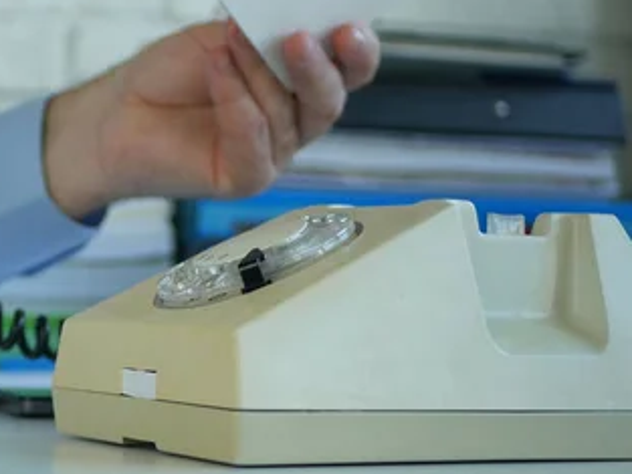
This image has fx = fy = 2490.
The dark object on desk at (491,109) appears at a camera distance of 1.91 metres.
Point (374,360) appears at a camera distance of 1.24 metres.
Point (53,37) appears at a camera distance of 2.02 metres.
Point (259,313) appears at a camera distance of 1.25 metres.
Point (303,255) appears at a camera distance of 1.30 metres.
